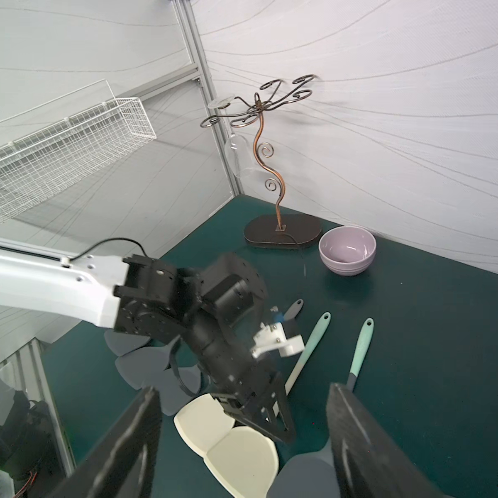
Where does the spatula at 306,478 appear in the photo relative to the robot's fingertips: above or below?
below
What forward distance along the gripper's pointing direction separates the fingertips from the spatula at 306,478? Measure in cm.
15
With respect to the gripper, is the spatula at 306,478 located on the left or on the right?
right
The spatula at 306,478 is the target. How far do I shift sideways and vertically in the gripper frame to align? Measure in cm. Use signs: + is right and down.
[9, 36]
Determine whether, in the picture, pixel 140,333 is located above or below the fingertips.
above
